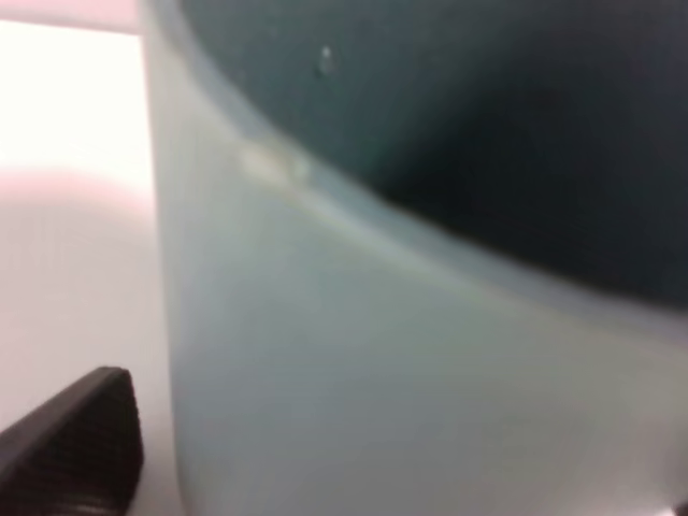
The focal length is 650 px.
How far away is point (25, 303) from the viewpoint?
5.24 inches

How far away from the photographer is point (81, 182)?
163 millimetres

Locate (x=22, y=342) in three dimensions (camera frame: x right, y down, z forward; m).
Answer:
(-0.061, 0.017, 0.126)

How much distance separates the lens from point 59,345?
0.420ft

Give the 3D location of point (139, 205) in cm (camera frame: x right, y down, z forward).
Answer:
(-5.0, -1.2, 16.2)

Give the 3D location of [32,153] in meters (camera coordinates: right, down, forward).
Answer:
(-0.078, -0.025, 0.167)

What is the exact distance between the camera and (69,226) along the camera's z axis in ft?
0.497

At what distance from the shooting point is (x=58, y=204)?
156 mm

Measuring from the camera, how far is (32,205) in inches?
6.04

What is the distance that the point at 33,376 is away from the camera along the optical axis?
0.122 metres

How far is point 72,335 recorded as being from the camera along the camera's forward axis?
13.0 cm

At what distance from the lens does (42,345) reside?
0.127 m
